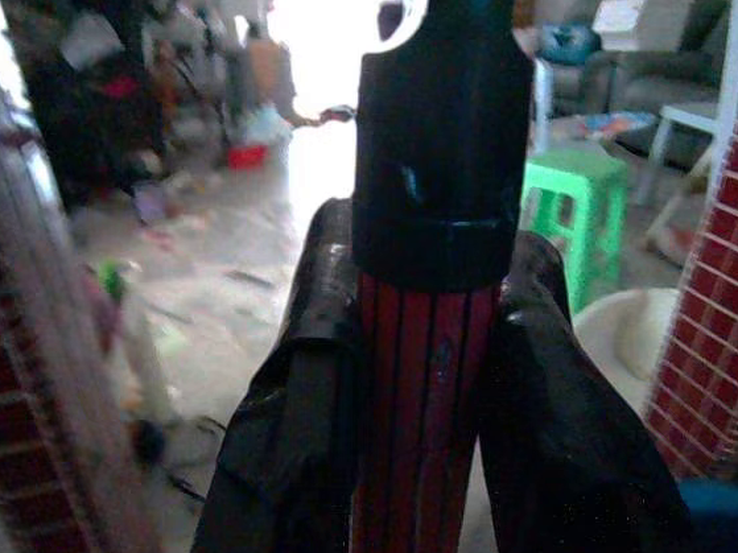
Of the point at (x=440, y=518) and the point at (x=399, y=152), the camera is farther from the point at (x=440, y=518).
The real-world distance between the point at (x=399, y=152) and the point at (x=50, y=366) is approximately 0.450 m.
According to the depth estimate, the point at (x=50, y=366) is 0.425 m from the camera.
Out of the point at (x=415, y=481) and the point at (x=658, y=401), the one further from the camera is the point at (x=658, y=401).
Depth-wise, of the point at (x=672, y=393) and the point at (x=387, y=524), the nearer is the point at (x=387, y=524).
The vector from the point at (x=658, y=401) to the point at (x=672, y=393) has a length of 0.042 m.
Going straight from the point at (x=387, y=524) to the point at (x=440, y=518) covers 0.009 m.
